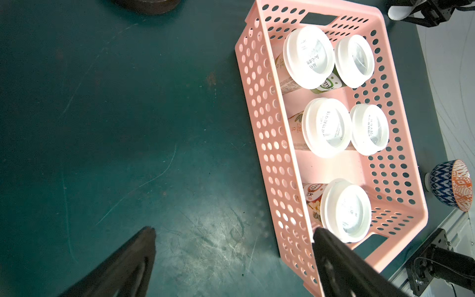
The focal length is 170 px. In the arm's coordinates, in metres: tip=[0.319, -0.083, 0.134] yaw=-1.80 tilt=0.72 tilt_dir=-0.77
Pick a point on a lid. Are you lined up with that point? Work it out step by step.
Lid: at (370, 137)
Going straight down, the gripper lands at: (194, 199)
Gap right in the picture ≈ 0.239 m
Gap up in the picture ≈ 0.076 m
Picture right, in the arm's axes = (cos(yaw), sin(yaw)) = (cos(-1.80), sin(-1.80)) = (-0.227, -0.974)
Picture up, in the arm's axes = (-sin(yaw), cos(yaw)) = (0.974, -0.227)
Move = gap right × picture right + gap up × picture up = 0.239 × (-0.227, -0.974) + 0.076 × (0.974, -0.227) = (0.020, -0.250) m
Target = tip + move = (0.319, -0.083) + (0.020, -0.250) = (0.339, -0.333) m
Length of the move = √(0.020² + (-0.250)²) = 0.251 m
Lined up (within 0.02 m)? 0.251 ≥ 0.02, so no
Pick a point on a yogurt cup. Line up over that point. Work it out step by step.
Yogurt cup: at (305, 61)
Going straight down, the gripper lands at: (194, 199)
Gap right in the picture ≈ 0.116 m
Gap up in the picture ≈ 0.158 m
Picture right, in the arm's axes = (cos(yaw), sin(yaw)) = (cos(-1.80), sin(-1.80)) = (-0.227, -0.974)
Picture up, in the arm's axes = (-sin(yaw), cos(yaw)) = (0.974, -0.227)
Move = gap right × picture right + gap up × picture up = 0.116 × (-0.227, -0.974) + 0.158 × (0.974, -0.227) = (0.128, -0.149) m
Target = tip + move = (0.319, -0.083) + (0.128, -0.149) = (0.447, -0.232) m
Length of the move = √(0.128² + (-0.149)²) = 0.196 m
Lined up before the move (within 0.02 m)? 0.196 ≥ 0.02, so no
